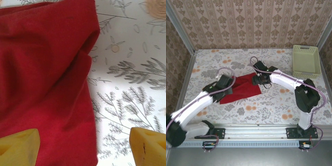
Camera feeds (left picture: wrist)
Quick one: is the red t-shirt near (33, 79) leftward of the tool tip?
1. No
2. Yes
2
Is the red t-shirt near (33, 79) still farther away than 10 centimetres along the line the tool tip is pointing?
1. No
2. Yes
1
Vertically, in the tool's frame, how far is it from the tool tip's line to the red t-shirt near (33, 79)?
Up 1.3 centimetres.
